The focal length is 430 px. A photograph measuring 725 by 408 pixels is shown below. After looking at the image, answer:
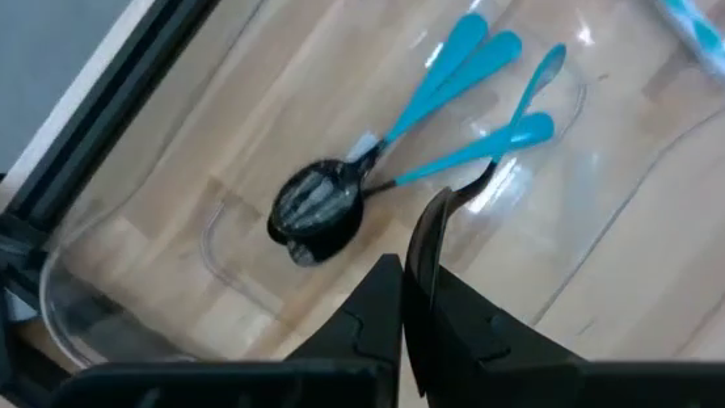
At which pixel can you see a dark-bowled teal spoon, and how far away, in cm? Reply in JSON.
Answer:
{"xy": [510, 125], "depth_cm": 24.6}

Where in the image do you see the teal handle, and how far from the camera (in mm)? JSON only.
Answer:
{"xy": [542, 76], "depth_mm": 245}

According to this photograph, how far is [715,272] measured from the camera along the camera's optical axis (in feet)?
0.83

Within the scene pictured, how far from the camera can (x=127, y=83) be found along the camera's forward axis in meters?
0.24

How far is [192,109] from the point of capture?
253 mm

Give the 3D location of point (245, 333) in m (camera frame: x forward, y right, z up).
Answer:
(0.264, -0.072, -0.080)

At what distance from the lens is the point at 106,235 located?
261mm

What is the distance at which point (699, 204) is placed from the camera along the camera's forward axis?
0.25 meters

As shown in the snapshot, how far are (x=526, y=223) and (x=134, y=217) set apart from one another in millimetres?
237

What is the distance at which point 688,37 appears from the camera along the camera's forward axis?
23.4cm

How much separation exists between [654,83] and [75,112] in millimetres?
334

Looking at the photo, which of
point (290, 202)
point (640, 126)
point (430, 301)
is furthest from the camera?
point (640, 126)

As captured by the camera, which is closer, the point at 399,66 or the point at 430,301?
the point at 430,301

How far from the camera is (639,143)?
0.811 ft

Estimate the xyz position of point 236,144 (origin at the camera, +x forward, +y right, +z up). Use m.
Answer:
(0.254, -0.075, 0.035)

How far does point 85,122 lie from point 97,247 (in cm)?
7.6

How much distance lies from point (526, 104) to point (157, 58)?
0.700ft

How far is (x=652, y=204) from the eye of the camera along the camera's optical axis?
250 mm

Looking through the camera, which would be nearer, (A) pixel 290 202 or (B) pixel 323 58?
(A) pixel 290 202
